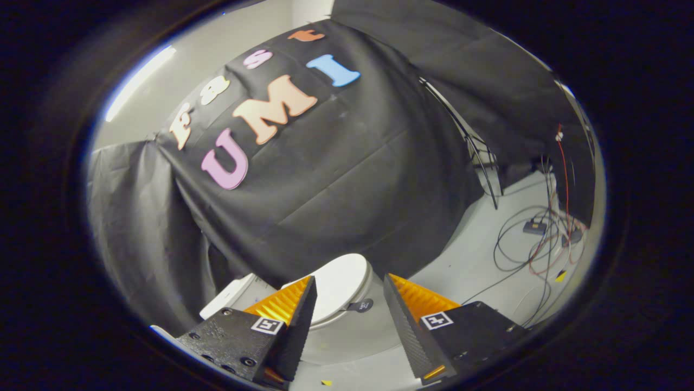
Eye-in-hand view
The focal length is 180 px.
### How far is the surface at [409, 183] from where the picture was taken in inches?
The surface at [409, 183] sits about 27.3 inches away.

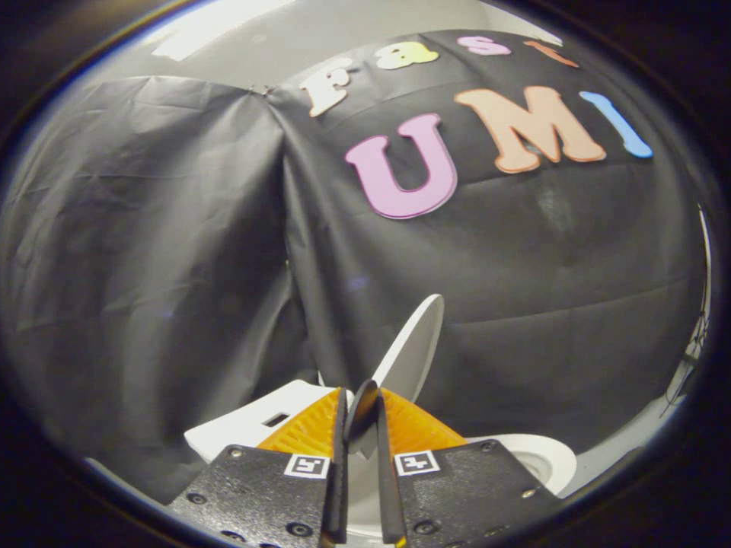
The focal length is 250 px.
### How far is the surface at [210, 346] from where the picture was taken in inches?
The surface at [210, 346] sits about 17.3 inches away.

